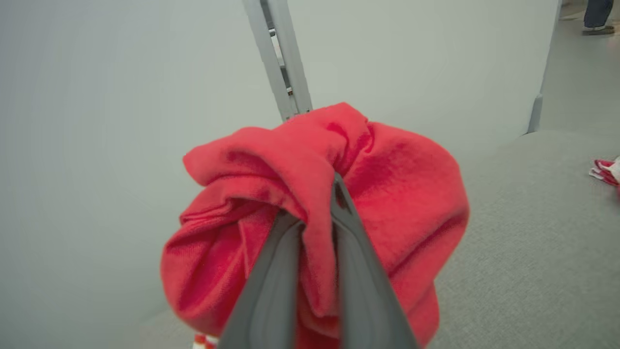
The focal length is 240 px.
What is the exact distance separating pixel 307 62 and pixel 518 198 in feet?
1.523

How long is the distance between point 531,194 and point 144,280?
0.853 metres

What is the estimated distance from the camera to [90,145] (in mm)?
435

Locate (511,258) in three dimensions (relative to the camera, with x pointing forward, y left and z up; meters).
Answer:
(0.286, -0.254, -0.115)

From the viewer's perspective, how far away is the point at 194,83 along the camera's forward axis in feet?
1.498

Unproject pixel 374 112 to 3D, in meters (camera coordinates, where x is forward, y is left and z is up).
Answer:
(0.631, -0.173, 0.147)

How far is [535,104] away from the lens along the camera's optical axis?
88.1 cm

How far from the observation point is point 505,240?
0.308 metres

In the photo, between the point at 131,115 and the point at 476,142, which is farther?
the point at 476,142

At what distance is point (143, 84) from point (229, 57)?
0.167m

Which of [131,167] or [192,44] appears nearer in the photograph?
[192,44]

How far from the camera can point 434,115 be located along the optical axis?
71.4 centimetres

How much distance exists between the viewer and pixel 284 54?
49.4cm

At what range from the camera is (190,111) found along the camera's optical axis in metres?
0.475

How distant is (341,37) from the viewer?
0.521m

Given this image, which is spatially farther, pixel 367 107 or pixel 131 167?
pixel 367 107

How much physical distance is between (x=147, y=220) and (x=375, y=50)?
2.189ft

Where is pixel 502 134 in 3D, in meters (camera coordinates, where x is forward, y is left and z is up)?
(0.879, -0.738, 0.124)

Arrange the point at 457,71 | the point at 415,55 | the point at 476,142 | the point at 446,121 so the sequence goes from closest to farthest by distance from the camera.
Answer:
the point at 415,55, the point at 457,71, the point at 446,121, the point at 476,142

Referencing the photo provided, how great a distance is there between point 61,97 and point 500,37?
1083 millimetres

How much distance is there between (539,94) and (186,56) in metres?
1.196

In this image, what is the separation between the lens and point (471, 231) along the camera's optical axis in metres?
0.334

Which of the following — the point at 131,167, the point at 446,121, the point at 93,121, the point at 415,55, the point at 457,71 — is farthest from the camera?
the point at 446,121
